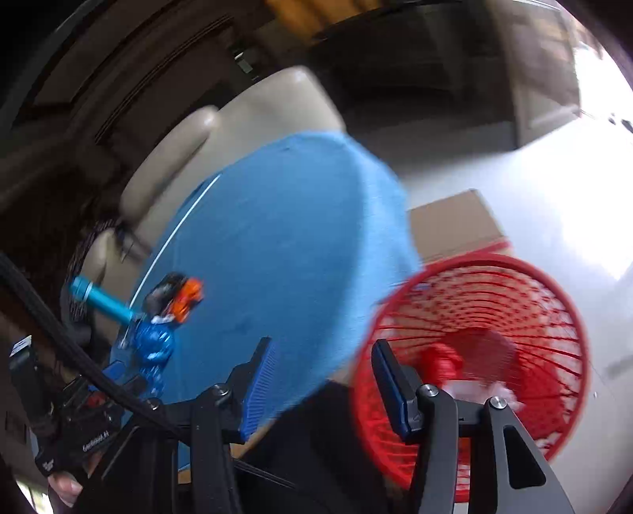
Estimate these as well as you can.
relative depth point 342,97 wrt point 406,231 - 173.1cm.
point 213,239 distance to camera - 44.9cm.
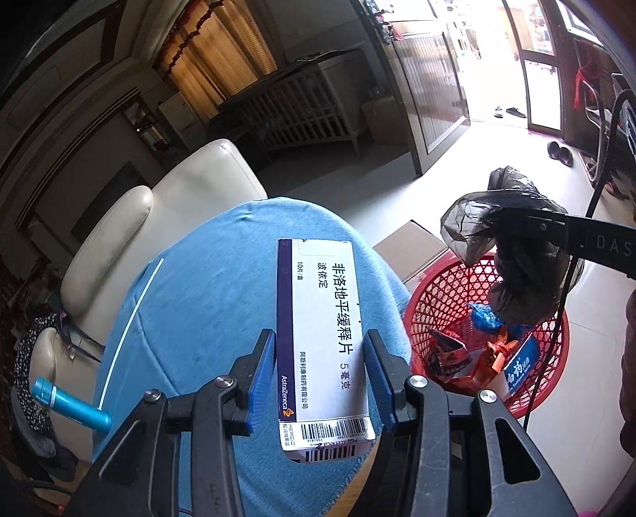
relative depth point 381,120 wrt point 505,158 - 44.2cm.
point 218,143 distance to camera - 78.1cm.
